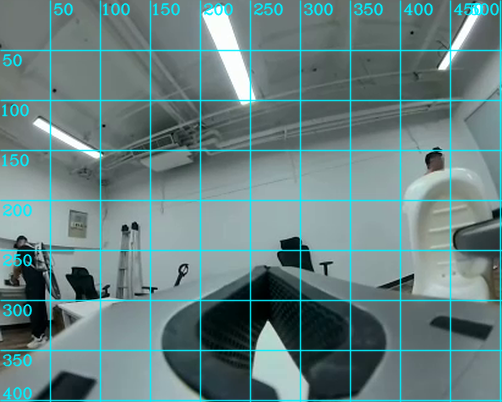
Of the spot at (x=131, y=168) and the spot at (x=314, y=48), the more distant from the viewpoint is the spot at (x=131, y=168).
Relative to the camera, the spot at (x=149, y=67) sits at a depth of 1.94 m.
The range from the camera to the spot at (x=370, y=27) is 1.74 m.
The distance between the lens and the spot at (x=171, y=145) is 2.79 m.
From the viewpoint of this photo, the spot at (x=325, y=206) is 2.81 m away.
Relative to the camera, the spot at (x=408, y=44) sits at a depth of 1.91 m.
